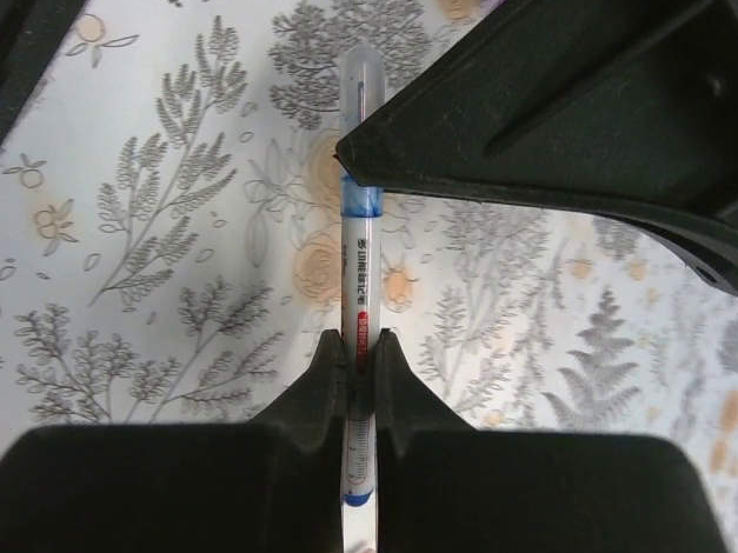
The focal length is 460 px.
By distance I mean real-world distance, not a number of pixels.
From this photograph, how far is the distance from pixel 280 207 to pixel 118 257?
0.061 metres

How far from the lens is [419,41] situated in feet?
0.688

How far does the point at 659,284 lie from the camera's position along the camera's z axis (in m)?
0.324

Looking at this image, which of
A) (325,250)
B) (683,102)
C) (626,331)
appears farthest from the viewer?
(626,331)

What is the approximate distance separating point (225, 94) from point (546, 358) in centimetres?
22.0

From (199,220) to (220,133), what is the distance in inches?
1.31

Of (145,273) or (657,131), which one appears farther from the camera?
(145,273)

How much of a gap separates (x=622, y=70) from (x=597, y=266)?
0.697ft

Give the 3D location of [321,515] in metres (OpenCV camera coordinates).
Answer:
(-0.006, 0.032, 0.061)

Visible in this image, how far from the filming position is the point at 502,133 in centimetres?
10.6

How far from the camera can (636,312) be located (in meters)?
0.312

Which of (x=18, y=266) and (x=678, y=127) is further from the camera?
(x=18, y=266)

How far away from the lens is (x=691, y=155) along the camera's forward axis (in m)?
0.099

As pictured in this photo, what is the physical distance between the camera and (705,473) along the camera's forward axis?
38.5 cm

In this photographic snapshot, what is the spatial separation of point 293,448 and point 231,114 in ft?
0.515

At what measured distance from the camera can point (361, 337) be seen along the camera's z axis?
13.1 cm

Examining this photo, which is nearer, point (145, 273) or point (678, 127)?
point (678, 127)

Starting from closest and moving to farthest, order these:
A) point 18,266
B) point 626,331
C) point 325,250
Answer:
point 18,266, point 325,250, point 626,331

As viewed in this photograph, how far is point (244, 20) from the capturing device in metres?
0.172

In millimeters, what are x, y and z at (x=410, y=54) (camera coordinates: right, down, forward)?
(18, -100, 208)

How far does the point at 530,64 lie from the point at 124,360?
156 mm

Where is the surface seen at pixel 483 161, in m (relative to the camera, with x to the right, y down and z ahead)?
(0.027, -0.027, 0.108)

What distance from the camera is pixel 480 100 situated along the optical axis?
4.15 inches
